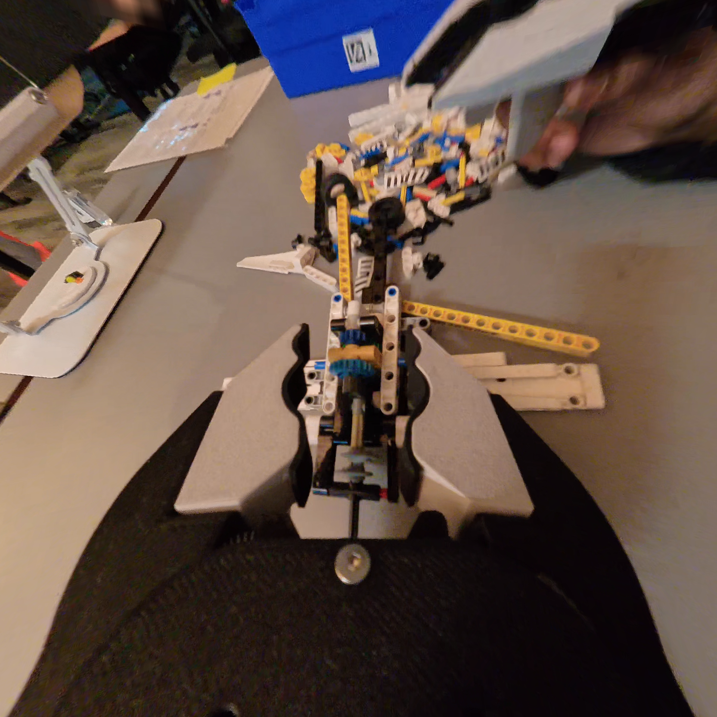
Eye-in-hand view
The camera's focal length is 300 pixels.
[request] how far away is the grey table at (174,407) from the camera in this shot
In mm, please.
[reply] 243 mm
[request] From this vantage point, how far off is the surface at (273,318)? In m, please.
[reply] 0.255 m
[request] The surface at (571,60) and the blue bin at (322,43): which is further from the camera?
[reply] The blue bin at (322,43)
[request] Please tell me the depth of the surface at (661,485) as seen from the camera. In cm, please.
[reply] 13.5 cm
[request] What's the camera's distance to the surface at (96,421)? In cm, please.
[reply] 26.3 cm
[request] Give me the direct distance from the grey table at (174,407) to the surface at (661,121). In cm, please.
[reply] 36.4 cm
